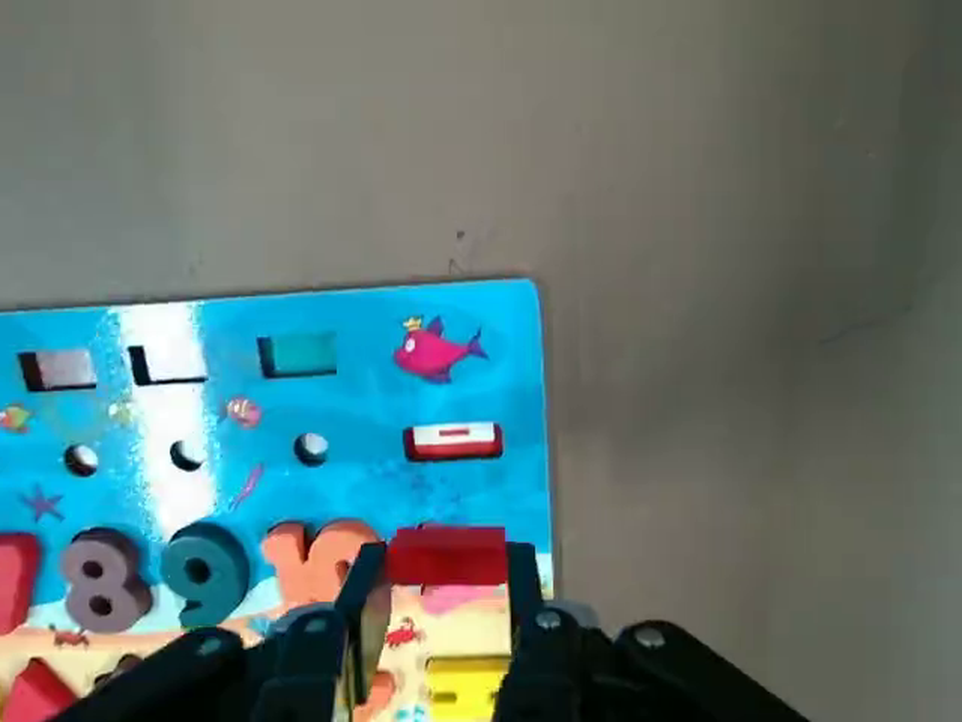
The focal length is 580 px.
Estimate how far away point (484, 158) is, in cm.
17.9
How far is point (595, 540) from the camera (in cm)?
20.8
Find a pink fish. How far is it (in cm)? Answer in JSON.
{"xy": [439, 351], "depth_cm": 19.0}
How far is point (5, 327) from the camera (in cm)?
19.3
